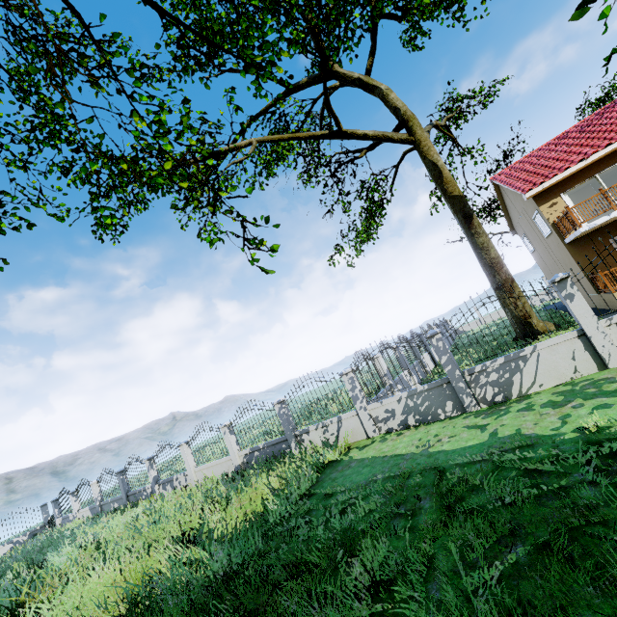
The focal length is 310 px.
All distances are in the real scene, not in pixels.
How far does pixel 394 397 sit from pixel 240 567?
6080mm

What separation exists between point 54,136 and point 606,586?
72.0 ft

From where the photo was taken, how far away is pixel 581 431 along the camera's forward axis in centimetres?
490

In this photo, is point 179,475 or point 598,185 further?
point 598,185

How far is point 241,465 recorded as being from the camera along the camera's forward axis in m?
13.1

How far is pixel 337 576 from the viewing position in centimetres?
411

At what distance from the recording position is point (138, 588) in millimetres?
5695

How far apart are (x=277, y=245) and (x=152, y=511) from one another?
11.7 m

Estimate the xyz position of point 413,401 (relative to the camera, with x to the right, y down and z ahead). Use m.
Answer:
(3.20, 2.85, 9.45)

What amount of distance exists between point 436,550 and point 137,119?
29.8ft

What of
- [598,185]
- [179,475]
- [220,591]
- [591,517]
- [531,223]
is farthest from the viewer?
[598,185]

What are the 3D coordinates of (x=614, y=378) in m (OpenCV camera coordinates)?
(6.23, 1.42, 6.28)

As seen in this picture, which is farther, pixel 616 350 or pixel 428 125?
pixel 428 125

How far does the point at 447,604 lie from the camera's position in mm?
2879

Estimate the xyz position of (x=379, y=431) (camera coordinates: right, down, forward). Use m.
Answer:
(2.30, 3.99, 10.01)

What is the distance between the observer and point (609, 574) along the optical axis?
258 centimetres

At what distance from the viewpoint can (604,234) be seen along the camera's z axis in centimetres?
1468

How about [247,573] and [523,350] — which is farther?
[523,350]

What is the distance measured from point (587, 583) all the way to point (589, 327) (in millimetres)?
6597

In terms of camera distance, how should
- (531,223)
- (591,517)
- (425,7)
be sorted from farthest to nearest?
(531,223)
(425,7)
(591,517)

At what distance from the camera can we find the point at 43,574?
7.45 m

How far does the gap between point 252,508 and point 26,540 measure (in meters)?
25.7

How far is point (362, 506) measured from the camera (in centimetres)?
548
